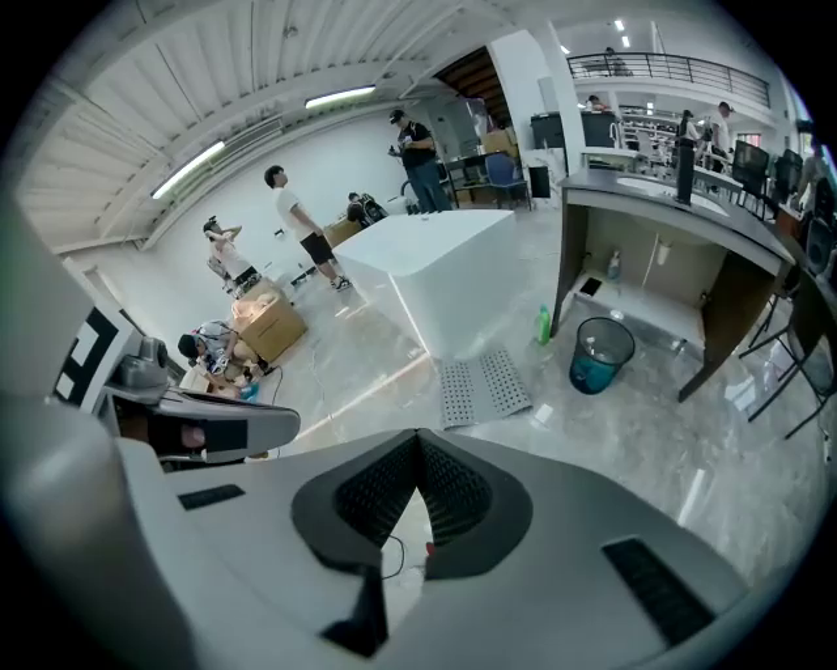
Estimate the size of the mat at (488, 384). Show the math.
True size ≈ 38.2 cm
Edges: (441, 398), (520, 375)
Size in pixels = √((520 - 441)² + (398 - 375)²) = 82 px
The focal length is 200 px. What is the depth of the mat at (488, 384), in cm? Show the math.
Distance from the camera = focal length × true size / size in pixels = 200 × 38.2 / 82 = 93.2 cm
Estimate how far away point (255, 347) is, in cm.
169.4
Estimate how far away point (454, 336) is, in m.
1.045
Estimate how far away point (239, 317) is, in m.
1.780
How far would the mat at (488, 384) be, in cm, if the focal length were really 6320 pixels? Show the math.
Distance from the camera = focal length × true size / size in pixels = 6320 × 38.2 / 82 = 2944.2 cm
